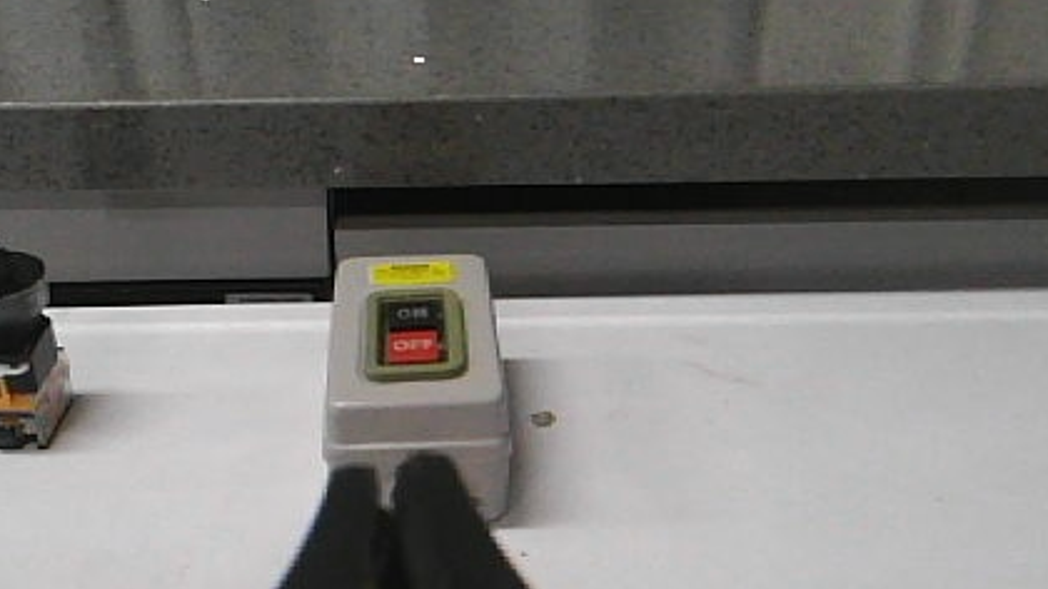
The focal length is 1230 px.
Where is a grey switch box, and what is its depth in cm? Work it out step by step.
Pixel: (415, 348)
Endpoints: (328, 386), (502, 386)
Apparent size = 502 − 328 = 174 px
Actual size ≈ 5.5 cm
Depth = focal length × actual size / apparent size = 1230 × 5.5 / 174 = 38.9 cm
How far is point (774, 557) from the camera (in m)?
0.38
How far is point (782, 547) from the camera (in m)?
0.38
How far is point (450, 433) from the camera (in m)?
0.38
